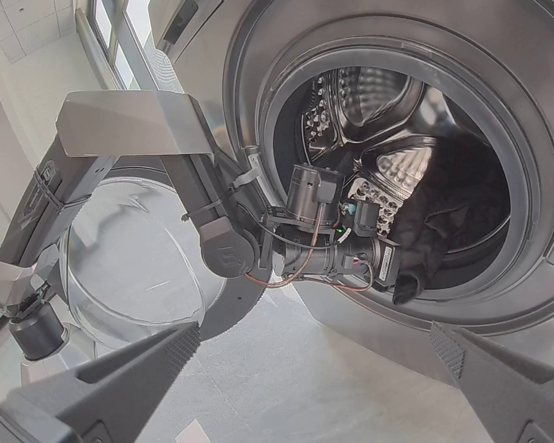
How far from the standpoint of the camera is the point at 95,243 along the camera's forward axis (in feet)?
1.23

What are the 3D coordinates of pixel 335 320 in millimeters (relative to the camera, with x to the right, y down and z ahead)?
(137, 246, 577)

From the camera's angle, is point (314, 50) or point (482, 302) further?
point (482, 302)

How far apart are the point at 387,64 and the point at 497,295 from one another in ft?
0.82

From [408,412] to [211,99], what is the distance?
0.69 meters

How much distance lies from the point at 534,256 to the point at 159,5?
54.6cm

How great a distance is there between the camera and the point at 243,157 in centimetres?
38.4

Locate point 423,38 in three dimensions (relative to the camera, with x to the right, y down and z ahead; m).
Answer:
(0.093, -0.119, 0.117)

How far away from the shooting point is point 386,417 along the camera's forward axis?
415mm

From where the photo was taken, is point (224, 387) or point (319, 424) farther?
point (224, 387)

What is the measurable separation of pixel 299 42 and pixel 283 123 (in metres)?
0.11

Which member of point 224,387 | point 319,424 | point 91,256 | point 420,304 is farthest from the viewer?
point 224,387

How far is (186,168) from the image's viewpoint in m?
0.23

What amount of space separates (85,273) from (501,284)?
606 mm

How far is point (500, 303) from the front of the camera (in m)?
0.20

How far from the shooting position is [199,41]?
26.6 centimetres

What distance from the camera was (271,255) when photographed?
0.889ft

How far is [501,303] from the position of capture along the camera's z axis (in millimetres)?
193

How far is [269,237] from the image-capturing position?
0.26 m

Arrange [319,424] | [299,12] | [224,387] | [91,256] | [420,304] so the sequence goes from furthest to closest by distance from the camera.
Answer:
[224,387] > [319,424] > [91,256] > [420,304] > [299,12]

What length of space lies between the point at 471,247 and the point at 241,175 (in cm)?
34.7

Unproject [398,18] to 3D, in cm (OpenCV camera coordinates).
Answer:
(7.7, -13.4, 11.9)

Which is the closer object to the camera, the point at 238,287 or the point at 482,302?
the point at 482,302
